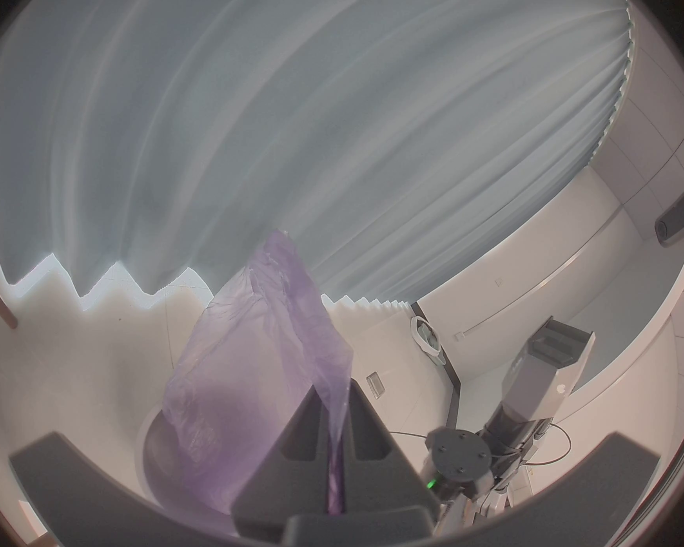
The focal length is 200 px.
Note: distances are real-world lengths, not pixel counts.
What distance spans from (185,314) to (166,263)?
0.595 ft

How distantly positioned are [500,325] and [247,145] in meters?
2.277

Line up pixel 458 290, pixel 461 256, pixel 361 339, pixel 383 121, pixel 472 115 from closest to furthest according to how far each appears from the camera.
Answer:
1. pixel 383 121
2. pixel 472 115
3. pixel 361 339
4. pixel 461 256
5. pixel 458 290

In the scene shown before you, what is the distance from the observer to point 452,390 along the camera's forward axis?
1.659 meters

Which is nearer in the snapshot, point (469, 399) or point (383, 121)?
point (383, 121)

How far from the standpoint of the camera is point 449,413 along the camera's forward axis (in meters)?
1.306

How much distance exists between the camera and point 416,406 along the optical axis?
103.1 centimetres

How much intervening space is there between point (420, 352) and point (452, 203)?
130.4cm

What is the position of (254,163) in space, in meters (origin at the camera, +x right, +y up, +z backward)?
(-0.162, 0.207, -0.335)

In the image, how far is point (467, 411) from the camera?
119.6cm

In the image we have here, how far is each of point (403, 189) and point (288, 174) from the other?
28.8cm

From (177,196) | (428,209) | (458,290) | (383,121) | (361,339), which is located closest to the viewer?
(177,196)

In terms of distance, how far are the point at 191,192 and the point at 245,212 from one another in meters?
0.154

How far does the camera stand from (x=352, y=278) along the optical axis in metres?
0.892

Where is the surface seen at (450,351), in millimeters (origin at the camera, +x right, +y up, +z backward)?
(1109, -792, -1858)

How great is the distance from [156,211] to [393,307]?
1.690 metres

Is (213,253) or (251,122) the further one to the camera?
(213,253)

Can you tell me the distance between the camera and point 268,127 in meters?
0.269

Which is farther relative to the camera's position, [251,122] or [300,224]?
[300,224]

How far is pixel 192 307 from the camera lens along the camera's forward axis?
0.465 meters

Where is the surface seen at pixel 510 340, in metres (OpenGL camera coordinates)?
(1.633, -0.633, -1.568)

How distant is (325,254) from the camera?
58.7 cm

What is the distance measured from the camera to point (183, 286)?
471mm
